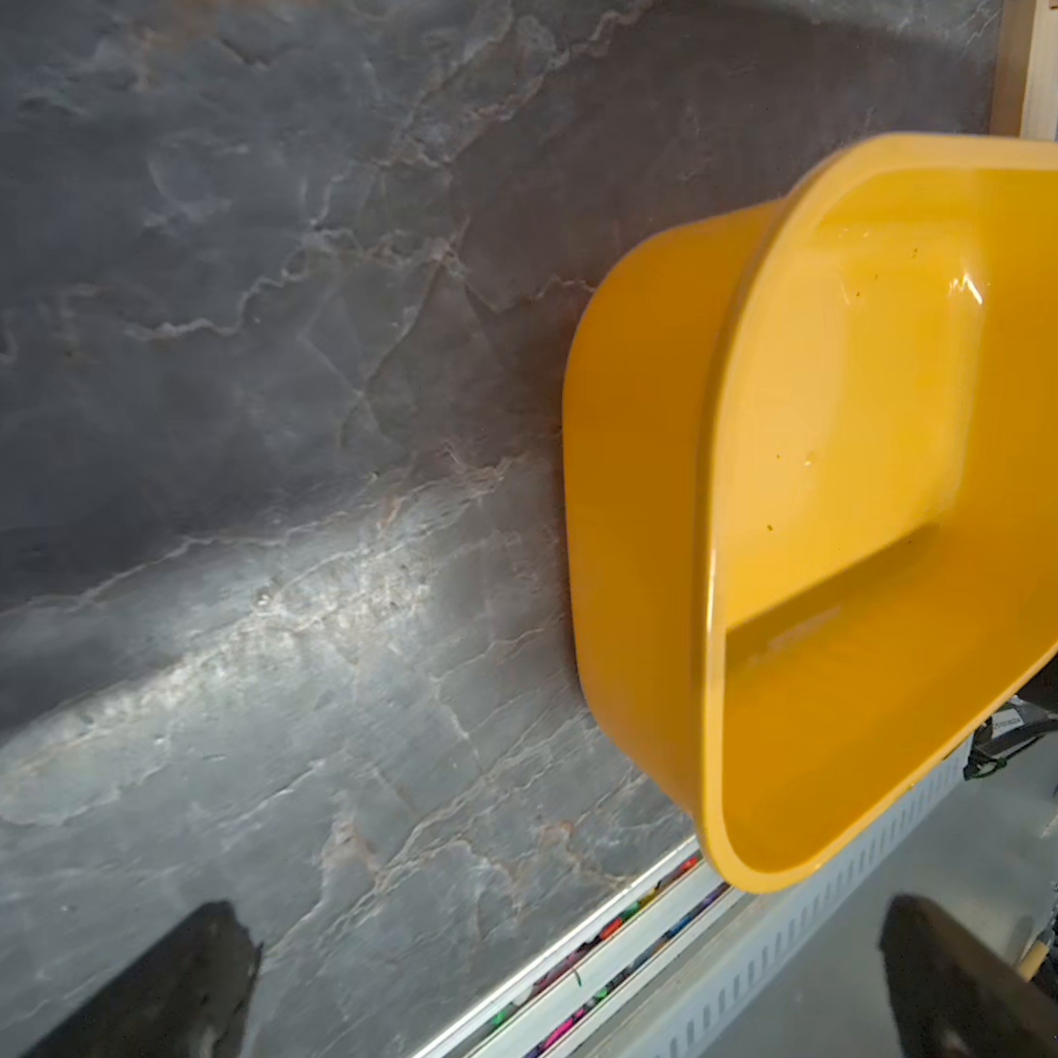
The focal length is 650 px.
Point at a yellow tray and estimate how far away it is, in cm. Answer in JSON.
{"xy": [861, 368], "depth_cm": 23.9}
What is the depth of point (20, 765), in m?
0.118
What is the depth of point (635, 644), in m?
0.154
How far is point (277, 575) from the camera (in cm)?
13.6
